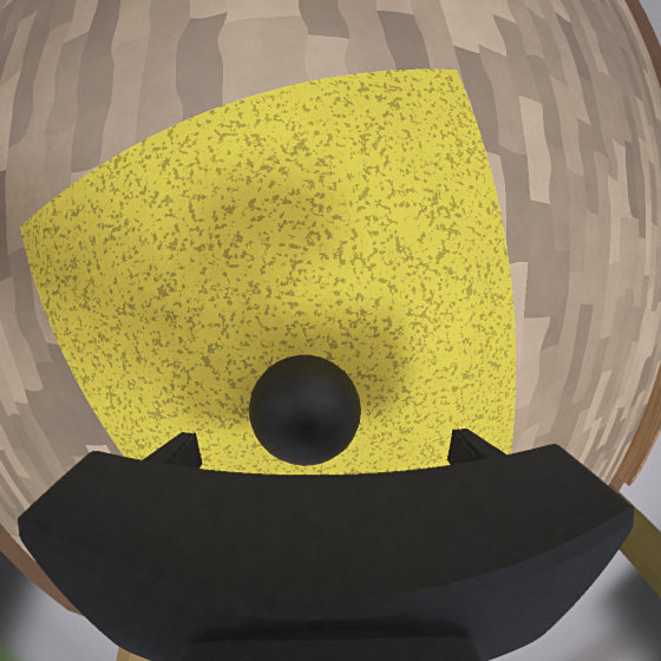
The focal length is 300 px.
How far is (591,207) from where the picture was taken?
0.17 metres

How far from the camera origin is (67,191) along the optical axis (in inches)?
4.57

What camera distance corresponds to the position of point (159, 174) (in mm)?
127

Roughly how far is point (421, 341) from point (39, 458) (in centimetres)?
34.2

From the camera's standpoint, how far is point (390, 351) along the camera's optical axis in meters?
0.18

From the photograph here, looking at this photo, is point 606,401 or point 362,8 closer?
point 362,8

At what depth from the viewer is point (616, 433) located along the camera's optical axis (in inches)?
11.38

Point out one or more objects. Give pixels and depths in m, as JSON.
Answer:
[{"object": "ball", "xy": [305, 410], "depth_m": 0.121}]

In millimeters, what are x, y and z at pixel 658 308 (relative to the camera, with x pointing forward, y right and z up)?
(231, 447, 30)

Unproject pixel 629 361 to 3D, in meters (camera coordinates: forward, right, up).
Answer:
(0.242, 0.377, -0.039)

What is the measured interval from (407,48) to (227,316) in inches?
7.78

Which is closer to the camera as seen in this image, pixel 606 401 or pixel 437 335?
pixel 437 335

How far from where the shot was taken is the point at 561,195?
164 millimetres

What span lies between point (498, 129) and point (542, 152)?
4.4cm

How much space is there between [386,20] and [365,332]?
20.4 cm

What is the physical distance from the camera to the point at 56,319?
13.7cm

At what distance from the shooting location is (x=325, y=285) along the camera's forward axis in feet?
0.52
